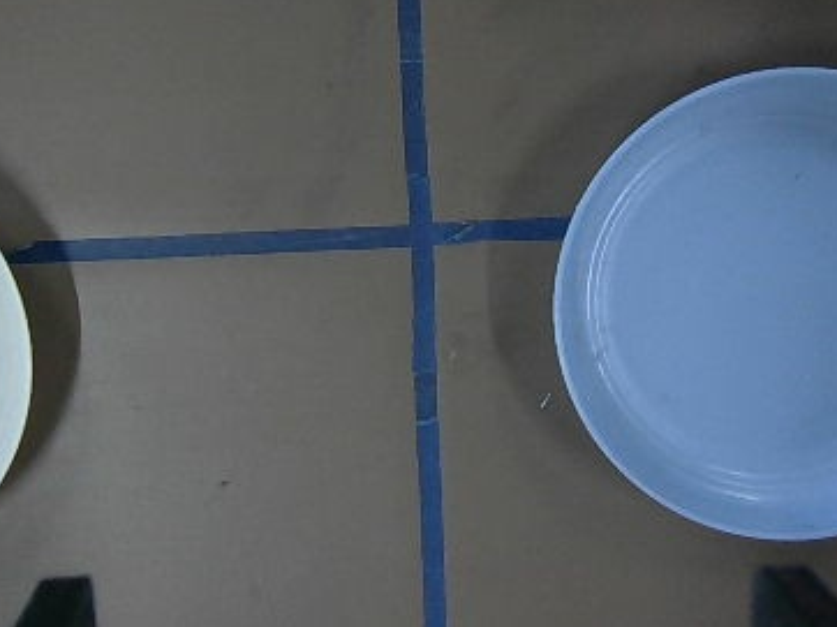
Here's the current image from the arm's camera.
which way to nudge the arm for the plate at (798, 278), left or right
right
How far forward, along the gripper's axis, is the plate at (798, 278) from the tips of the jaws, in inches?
12.3 inches
